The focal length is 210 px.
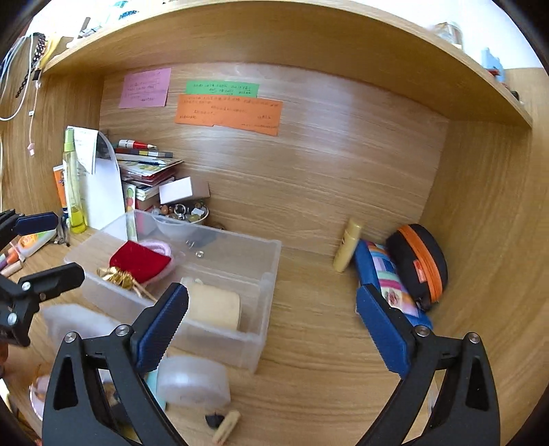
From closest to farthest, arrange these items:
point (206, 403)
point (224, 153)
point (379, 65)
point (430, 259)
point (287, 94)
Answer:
1. point (206, 403)
2. point (379, 65)
3. point (430, 259)
4. point (287, 94)
5. point (224, 153)

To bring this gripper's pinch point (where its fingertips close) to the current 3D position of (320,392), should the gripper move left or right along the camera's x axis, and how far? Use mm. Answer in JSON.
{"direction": "right", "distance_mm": 52}

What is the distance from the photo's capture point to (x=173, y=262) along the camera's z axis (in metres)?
0.308

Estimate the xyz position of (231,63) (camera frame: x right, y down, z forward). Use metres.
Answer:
(-0.071, -0.296, 0.293)

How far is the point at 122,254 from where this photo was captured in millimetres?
236

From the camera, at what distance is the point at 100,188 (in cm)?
30.2

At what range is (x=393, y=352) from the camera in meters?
0.063

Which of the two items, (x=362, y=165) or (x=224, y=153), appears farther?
(x=224, y=153)

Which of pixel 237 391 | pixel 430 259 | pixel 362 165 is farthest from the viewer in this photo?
pixel 362 165

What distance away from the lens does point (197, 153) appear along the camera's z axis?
1.250 feet

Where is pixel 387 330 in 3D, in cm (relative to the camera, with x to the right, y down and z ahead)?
(4.8, 4.3, 7.2)

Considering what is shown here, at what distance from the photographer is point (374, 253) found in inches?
13.06

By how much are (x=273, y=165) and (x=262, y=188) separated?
0.048 m

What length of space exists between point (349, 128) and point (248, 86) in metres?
0.190

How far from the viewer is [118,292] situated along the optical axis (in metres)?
0.158

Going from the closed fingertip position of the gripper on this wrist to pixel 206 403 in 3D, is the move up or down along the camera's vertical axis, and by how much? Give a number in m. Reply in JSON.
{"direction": "down", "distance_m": 0.118}

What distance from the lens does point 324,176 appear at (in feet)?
1.199

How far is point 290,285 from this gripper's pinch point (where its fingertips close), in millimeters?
215

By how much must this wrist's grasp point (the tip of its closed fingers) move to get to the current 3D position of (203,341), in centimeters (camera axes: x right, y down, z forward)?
(-6.5, 7.0, 4.3)

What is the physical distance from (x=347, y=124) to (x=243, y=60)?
8.45 inches

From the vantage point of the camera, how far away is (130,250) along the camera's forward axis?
0.820ft

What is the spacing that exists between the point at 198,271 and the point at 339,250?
25.1 cm

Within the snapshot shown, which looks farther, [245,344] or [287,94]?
[287,94]

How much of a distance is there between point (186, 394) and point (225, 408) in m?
0.055

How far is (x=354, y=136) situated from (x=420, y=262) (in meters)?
0.233

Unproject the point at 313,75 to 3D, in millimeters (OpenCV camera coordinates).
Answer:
(72, -258, 286)

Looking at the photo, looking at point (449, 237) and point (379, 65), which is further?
point (449, 237)
